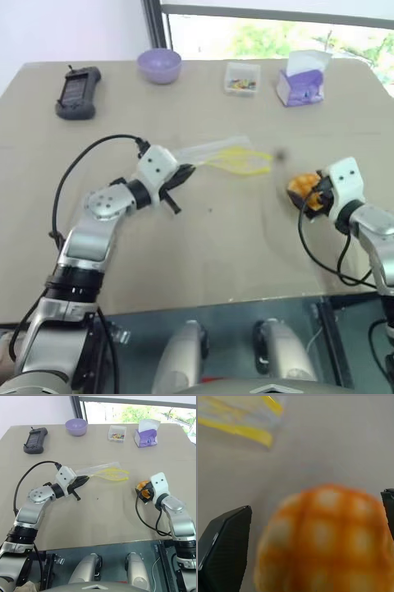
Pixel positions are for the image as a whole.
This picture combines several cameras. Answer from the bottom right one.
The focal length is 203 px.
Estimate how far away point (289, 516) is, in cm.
9.6
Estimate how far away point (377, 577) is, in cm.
8.4
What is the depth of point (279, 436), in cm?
17.6
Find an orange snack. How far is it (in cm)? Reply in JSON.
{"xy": [329, 549], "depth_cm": 8.7}
